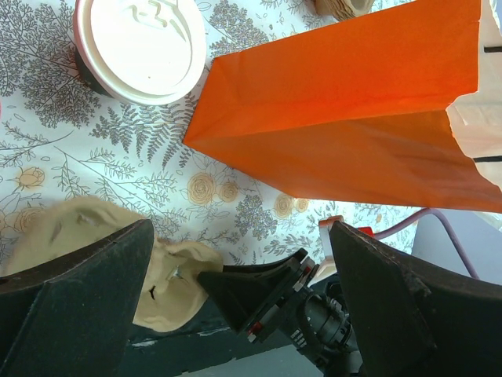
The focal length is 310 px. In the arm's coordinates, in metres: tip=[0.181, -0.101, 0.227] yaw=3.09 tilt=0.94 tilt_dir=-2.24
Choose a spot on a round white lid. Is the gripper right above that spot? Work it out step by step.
Round white lid: at (141, 45)
Going straight down, the gripper lands at: (113, 182)
Error right in the image ≈ -0.009 m, after correcting for the viewing angle (in raw pixels, the point is right of the landing spot)
Error up in the image ≈ 0.104 m
Image right, in the arm's axes = (cos(yaw), sin(yaw)) = (cos(3.09), sin(3.09)) = (-0.999, 0.052)
Image up, in the arm's axes = (-sin(yaw), cos(yaw)) = (-0.052, -0.999)
Move = error right · image right + error up · image up = -0.009 · (-0.999, 0.052) + 0.104 · (-0.052, -0.999) = (0.004, -0.104) m
New position = tip + move = (0.181, -0.101) + (0.004, -0.104) = (0.185, -0.205) m
Distance to move = √(0.004² + (-0.104)²) = 0.104 m
Lined up (within 0.02 m)? 0.104 ≥ 0.02, so no
